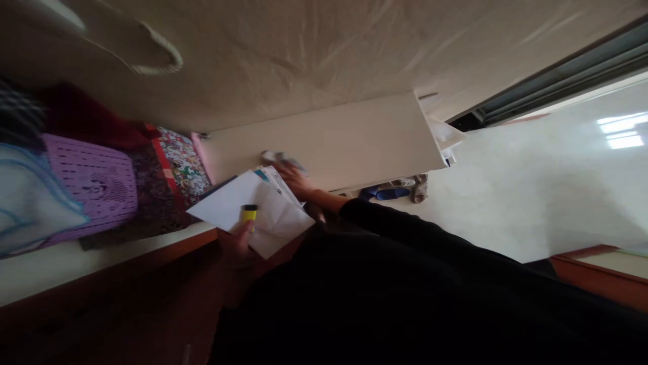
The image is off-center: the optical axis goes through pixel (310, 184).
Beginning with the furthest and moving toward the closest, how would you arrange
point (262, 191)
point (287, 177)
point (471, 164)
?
point (471, 164), point (287, 177), point (262, 191)

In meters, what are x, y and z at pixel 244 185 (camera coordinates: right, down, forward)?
(-0.136, 0.003, 0.325)

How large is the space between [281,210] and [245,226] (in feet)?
0.27

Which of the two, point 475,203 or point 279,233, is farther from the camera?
point 475,203

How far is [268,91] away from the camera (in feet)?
1.17

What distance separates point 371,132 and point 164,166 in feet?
2.43

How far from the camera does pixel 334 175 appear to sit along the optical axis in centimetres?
84.5

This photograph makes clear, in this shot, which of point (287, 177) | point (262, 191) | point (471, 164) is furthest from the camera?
point (471, 164)

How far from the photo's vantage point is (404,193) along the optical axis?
55.98 inches

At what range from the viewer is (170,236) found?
0.48m

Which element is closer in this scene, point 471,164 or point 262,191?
point 262,191

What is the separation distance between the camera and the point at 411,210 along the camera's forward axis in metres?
1.39

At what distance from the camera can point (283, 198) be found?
342 mm

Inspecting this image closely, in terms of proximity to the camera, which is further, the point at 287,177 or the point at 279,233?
the point at 287,177

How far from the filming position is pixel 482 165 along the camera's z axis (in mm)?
1602

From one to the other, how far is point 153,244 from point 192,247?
15.4 cm

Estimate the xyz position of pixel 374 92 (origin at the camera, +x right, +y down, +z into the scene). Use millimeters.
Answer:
(179, -342, 444)

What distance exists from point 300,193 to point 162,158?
1.048ft

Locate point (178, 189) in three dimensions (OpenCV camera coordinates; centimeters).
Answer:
(-29.3, 1.5, 34.7)

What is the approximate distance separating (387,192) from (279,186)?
49.54 inches

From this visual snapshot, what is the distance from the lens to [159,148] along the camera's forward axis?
339 mm

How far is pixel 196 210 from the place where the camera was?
0.28m

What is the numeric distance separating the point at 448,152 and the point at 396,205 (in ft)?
2.53
